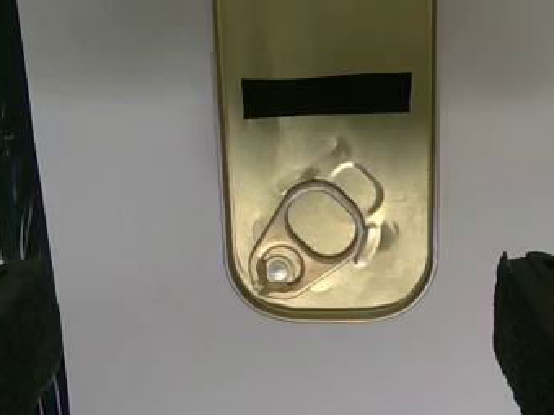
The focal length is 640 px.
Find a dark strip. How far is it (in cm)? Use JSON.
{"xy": [347, 95], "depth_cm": 16.4}
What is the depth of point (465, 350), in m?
0.227
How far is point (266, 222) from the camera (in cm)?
17.2
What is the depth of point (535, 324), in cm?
9.7
